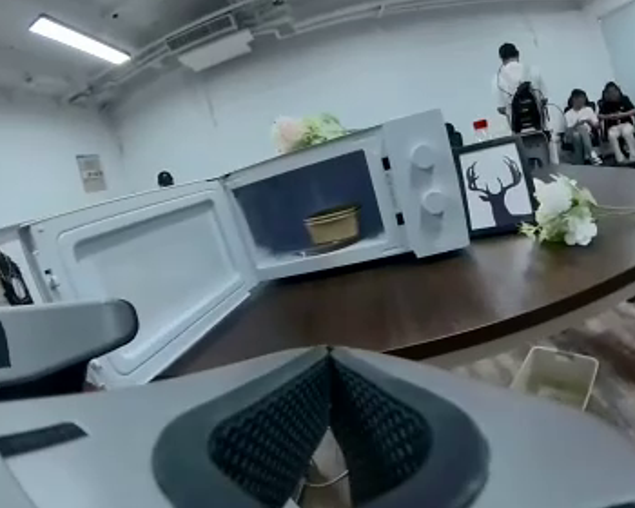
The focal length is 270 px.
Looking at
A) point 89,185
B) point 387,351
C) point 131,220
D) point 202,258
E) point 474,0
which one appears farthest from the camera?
point 89,185

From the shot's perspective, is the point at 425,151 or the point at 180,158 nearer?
the point at 425,151

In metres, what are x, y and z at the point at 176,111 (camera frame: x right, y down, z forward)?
(-2.201, -2.114, 3.627)

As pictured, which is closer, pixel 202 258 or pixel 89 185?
pixel 202 258

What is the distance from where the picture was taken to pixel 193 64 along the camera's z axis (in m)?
3.112

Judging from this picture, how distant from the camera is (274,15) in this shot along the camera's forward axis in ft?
8.751

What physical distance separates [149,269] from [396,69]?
12.757 ft

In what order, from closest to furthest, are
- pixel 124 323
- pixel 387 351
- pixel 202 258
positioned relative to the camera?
pixel 124 323 < pixel 387 351 < pixel 202 258

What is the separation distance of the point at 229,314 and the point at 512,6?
5.183 metres

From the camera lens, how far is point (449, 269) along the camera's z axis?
1.382 ft

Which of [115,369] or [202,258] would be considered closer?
[115,369]

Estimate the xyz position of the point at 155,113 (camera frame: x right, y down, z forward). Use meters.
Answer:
(-2.623, -2.141, 3.674)

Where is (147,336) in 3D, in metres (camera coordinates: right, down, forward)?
(-0.241, 0.122, 0.361)

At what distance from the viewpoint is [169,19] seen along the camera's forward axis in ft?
8.444

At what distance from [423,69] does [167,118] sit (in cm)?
387.4

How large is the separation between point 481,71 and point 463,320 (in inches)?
167.00

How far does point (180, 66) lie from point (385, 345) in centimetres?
477.5

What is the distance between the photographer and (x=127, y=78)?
123.03 inches

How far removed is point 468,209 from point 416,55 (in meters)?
3.713

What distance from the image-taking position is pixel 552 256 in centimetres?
33.0

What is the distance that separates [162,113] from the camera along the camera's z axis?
12.010 feet

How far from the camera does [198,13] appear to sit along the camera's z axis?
266.2 cm

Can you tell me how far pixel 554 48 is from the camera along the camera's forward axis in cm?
256.5
